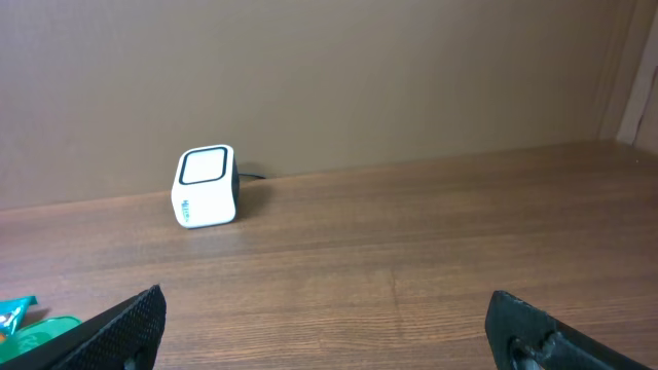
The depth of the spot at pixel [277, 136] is 605 millimeters.
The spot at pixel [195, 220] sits 496 millimeters from the camera.
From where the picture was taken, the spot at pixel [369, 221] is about 465 millimeters away.
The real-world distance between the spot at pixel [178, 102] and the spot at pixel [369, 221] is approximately 385 millimeters.
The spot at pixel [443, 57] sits 551 millimeters from the camera.
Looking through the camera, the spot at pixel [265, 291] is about 365 millimeters away.
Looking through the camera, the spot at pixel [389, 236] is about 428 millimeters away.
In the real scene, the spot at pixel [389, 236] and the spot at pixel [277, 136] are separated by 290 millimeters, point to point.
